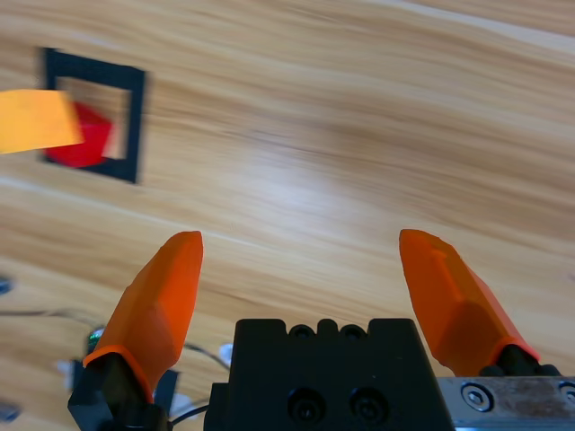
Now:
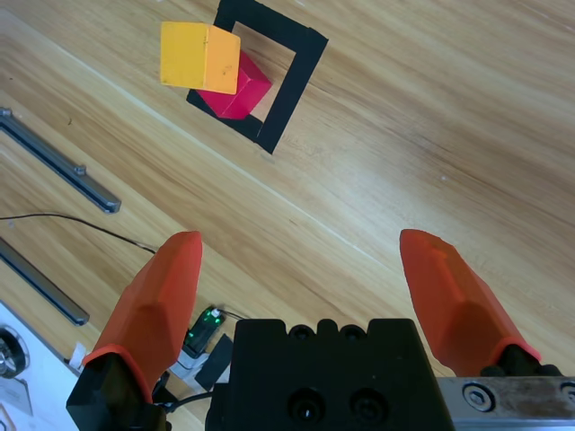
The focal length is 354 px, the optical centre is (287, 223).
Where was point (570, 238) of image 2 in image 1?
[391, 173]
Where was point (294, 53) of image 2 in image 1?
[126, 91]
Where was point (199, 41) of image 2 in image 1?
[15, 107]
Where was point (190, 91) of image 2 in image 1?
[38, 151]
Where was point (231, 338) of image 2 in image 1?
hidden
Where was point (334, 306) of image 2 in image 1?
[243, 298]
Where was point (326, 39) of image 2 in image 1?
[142, 72]
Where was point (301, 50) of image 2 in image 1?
[127, 87]
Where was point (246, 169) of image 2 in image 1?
[120, 206]
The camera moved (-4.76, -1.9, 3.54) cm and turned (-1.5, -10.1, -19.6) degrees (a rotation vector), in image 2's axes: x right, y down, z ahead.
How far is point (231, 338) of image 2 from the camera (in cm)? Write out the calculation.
In image 1: hidden, so can't triangulate
Estimated depth ≈ 38.4 cm
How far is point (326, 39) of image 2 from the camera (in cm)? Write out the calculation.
In image 1: (142, 72)
Lens distortion: small
Without the rotation = (142, 72) rotated by (1.5, 10.1, 19.6) degrees = (266, 39)
Disparity in x = 266 - 326 = -60 px
Pixels from centre = 266 - 287 = -21 px
Depth = (focal length × move right - pixels from centre × move ahead) / disparity = (354 × (-4.76) - (-21) × 3.54) / (-60) = (-1685.04 - (-74.34)) / (-60) = -1610.7 / (-60) = 26.8 cm
